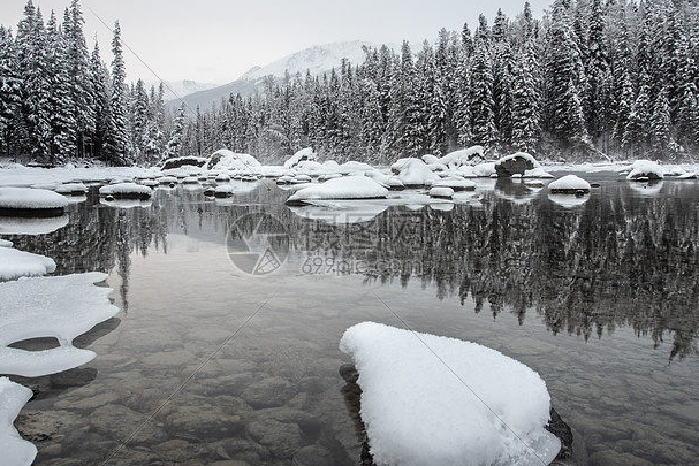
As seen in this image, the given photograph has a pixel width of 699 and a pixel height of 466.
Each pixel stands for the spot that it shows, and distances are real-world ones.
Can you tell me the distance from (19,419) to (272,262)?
5.50 metres

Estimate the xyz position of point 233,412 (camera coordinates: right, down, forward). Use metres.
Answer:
(-0.84, 1.29, 3.27)

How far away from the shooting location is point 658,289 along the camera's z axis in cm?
637

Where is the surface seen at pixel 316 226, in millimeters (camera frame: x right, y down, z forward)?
(-968, -188, 13163)

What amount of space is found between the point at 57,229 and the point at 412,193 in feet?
60.1

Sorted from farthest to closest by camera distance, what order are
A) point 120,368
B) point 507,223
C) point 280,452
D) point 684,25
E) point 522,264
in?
point 684,25, point 507,223, point 522,264, point 120,368, point 280,452

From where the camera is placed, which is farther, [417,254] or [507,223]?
[507,223]

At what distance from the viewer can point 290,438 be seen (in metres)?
3.00

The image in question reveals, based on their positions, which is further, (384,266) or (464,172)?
(464,172)

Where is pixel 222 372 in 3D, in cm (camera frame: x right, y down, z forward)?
(-109, 120, 391)

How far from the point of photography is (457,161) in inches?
1751

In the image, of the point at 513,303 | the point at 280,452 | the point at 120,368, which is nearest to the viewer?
the point at 280,452

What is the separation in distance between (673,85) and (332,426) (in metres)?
54.4

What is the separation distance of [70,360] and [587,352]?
4.63m

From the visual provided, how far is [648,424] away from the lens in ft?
10.5

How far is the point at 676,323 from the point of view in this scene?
5.06 meters

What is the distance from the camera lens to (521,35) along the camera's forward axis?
64384mm

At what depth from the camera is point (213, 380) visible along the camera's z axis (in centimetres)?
375

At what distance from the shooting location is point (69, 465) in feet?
8.50

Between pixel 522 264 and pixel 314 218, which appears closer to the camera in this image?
pixel 522 264

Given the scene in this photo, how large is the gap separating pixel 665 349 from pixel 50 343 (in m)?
5.73

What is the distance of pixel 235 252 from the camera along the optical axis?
30.9 ft

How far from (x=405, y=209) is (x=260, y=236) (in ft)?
23.7
